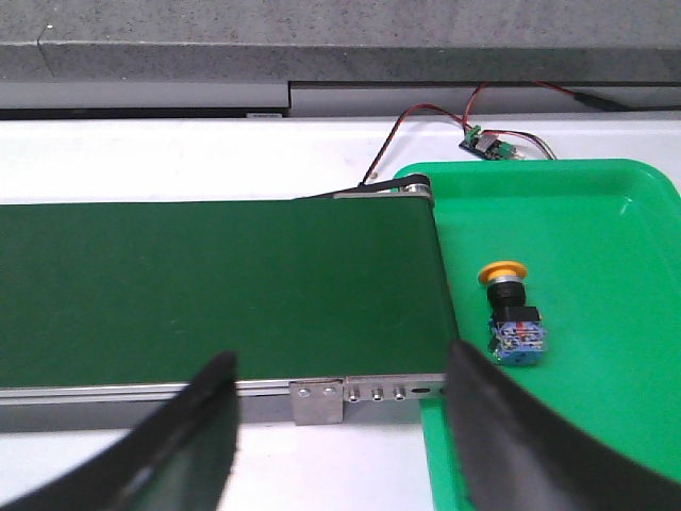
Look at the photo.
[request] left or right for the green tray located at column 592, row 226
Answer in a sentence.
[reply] Compared with the jaws, the green tray located at column 592, row 226 is off to the right.
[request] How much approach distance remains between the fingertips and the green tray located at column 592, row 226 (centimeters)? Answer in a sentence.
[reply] Looking down the gripper's axis, the fingertips are behind the green tray located at column 592, row 226 by 36.1 cm.
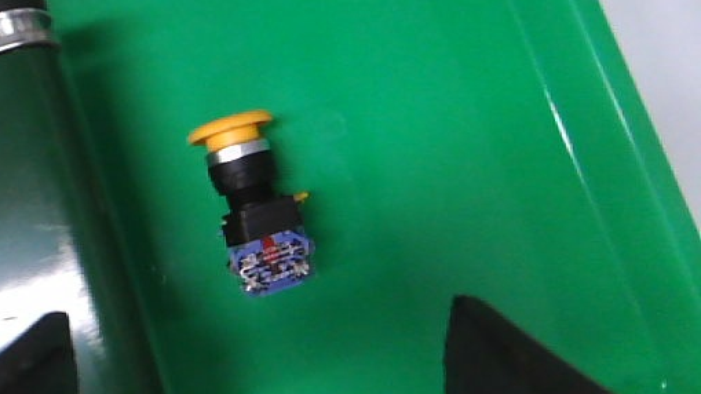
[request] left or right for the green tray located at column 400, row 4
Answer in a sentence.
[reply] Compared with the jaws, the green tray is off to the right.
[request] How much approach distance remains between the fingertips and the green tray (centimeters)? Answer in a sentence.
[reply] Looking down the gripper's axis, the fingertips are behind the green tray by 24.1 cm.
